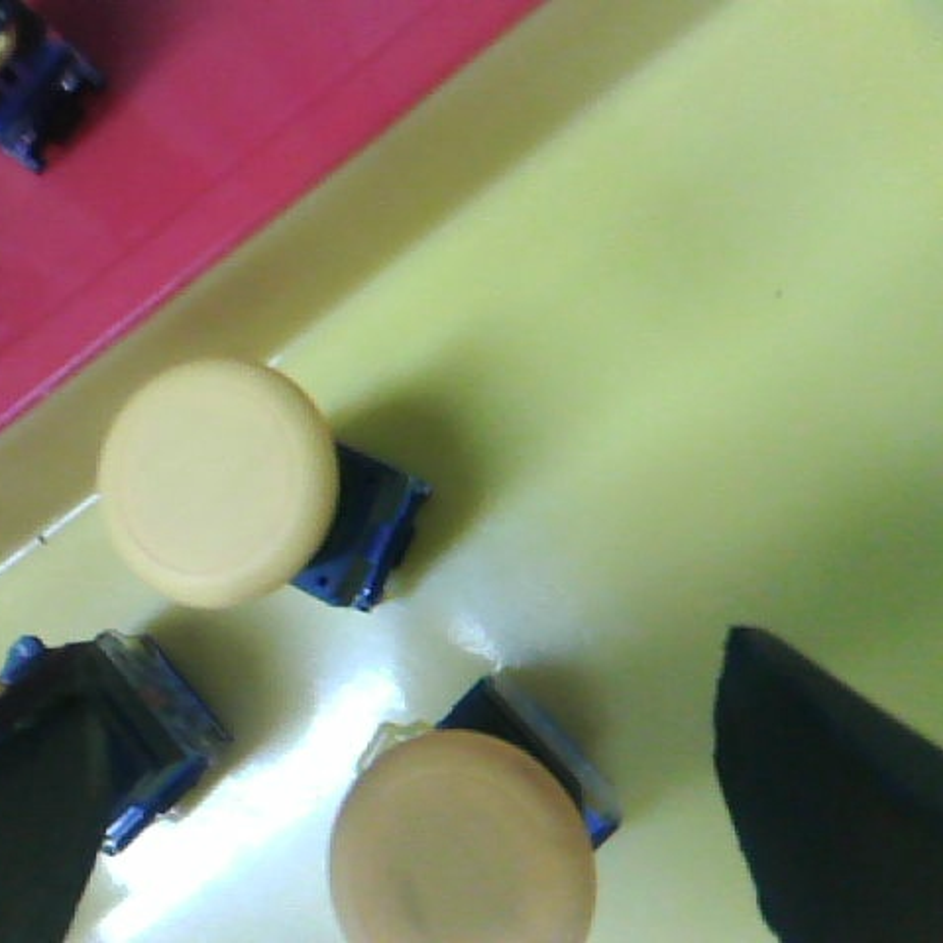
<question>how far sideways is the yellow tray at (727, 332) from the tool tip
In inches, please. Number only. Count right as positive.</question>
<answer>2.7</answer>
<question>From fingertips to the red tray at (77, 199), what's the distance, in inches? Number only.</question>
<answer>7.1</answer>
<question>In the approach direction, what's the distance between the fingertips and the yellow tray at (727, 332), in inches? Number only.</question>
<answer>4.1</answer>
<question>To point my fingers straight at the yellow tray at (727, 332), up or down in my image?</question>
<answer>up</answer>
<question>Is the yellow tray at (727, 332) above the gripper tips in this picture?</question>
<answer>yes</answer>
